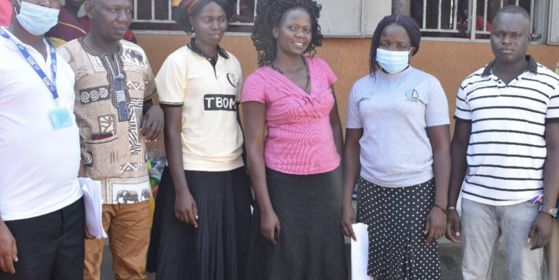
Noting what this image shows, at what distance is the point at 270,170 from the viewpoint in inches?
127

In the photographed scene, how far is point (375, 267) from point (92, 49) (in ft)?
5.85

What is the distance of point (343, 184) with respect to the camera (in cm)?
337

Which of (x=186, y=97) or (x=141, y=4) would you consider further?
(x=141, y=4)

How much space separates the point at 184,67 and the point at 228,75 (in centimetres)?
24

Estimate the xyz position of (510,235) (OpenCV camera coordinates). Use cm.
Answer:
(114, 47, 312)

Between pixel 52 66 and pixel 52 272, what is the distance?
34.8 inches

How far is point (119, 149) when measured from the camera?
3.09 metres

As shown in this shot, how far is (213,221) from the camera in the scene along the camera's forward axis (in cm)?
329

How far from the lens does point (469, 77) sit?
3303 millimetres

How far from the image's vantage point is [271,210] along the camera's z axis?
3.18 metres

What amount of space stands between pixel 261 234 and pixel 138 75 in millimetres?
1003

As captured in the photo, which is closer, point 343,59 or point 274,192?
point 274,192

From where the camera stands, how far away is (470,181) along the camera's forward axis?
3193 mm

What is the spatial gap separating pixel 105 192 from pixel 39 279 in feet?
1.74

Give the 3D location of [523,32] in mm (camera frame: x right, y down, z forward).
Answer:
(1182, -519, 3061)

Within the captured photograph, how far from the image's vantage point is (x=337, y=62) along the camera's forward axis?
556 cm

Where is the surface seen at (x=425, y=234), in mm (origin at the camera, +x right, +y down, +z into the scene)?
(725, 470, 3174)

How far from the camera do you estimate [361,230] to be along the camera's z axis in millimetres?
3295

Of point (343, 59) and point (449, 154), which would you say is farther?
point (343, 59)

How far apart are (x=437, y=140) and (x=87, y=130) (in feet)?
5.54
